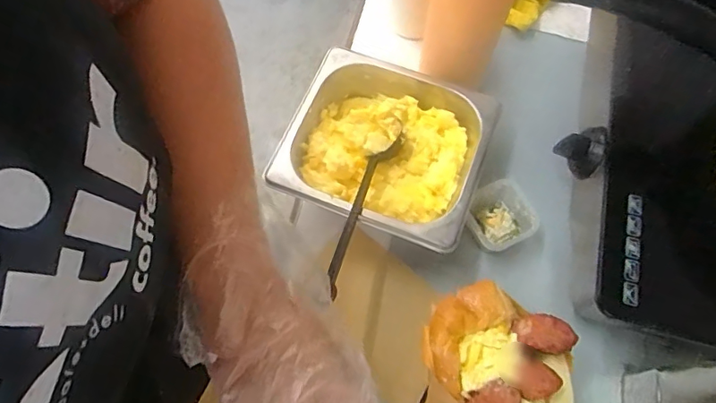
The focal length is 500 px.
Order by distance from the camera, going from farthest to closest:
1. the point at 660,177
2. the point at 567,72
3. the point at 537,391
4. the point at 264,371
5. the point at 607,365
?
the point at 567,72
the point at 660,177
the point at 607,365
the point at 537,391
the point at 264,371

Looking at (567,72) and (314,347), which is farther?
(567,72)

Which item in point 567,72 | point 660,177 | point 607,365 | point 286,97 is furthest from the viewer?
point 286,97

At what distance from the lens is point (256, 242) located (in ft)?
0.970

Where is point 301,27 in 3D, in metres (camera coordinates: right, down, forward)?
(-0.175, -0.536, 1.548)

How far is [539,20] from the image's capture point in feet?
1.887

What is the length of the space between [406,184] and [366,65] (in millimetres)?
121

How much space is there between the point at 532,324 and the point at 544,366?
0.030 metres

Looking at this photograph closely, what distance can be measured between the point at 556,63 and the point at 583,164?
0.525ft

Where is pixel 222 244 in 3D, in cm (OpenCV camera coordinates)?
(-7.7, 2.5, 28.6)

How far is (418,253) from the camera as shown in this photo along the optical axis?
1.546 ft

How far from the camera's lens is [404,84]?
0.484 metres

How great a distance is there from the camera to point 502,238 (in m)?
0.452

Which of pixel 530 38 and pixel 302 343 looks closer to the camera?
pixel 302 343

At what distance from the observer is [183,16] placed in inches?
10.48

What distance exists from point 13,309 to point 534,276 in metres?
0.413

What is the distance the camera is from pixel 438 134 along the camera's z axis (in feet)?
1.543

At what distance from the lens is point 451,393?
0.329m

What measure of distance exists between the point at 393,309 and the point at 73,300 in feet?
1.066

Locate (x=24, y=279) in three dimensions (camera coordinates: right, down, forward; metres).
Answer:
(-0.094, 0.022, 0.141)

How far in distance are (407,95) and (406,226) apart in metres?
0.144

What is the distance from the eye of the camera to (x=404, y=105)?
1.573 feet

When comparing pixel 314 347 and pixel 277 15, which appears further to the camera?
pixel 277 15
